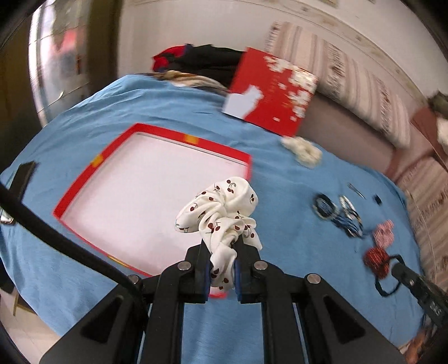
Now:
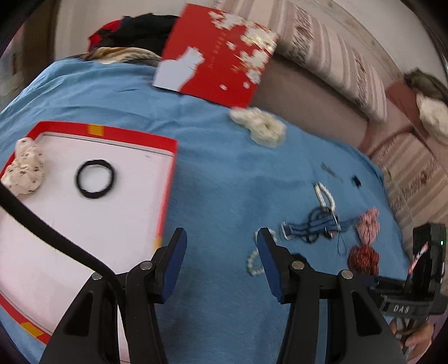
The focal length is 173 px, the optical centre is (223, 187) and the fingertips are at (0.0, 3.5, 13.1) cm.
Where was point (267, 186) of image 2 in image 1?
[307, 192]
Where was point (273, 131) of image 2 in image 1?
[312, 156]
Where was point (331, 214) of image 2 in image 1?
[351, 219]
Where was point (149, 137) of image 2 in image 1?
[231, 150]
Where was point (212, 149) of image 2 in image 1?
[269, 164]
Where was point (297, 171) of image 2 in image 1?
[328, 186]
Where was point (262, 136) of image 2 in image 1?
[304, 158]
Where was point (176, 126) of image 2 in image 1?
[243, 146]
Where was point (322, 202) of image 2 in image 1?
[345, 208]
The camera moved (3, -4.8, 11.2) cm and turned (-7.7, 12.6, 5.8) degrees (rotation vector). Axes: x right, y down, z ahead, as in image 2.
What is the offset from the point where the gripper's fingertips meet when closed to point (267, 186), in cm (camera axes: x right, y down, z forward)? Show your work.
Same point in image 1: (307, 192)
Lens distortion: small
Without the rotation = (307, 192) rotated by (7.7, -12.6, -5.8) degrees = (263, 163)
Disparity in y = 163 - 186 = -23 px
Pixels from centre = 163 - 187 = -24 px
Depth = (focal length · move down - pixels from centre · move ahead) / disparity = (173 · (-4.8) - (-24) · 11.2) / (-23) = (-830.4 - (-268.8)) / (-23) = -561.6 / (-23) = 24.4 cm
Right of the camera ≈ 6.4 cm
Down from the camera ≈ -0.2 cm
From the fingertips = (right, down, depth) - fingertips = (6.4, -0.2, 24.4) - (0.0, 3.5, 13.1) = (6.4, -3.7, 11.3) cm
Between the fingers? no
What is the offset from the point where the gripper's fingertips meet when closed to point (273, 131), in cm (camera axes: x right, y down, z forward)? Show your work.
Same point in image 1: (312, 156)
Lens distortion: too large to triangulate
Estimated depth ≈ 32.6 cm
Right of the camera ≈ 10.2 cm
Down from the camera ≈ -11.3 cm
From the fingertips = (right, down, depth) - fingertips = (10.2, -11.3, 32.6) - (0.0, 3.5, 13.1) = (10.2, -14.8, 19.5) cm
Between the fingers? no
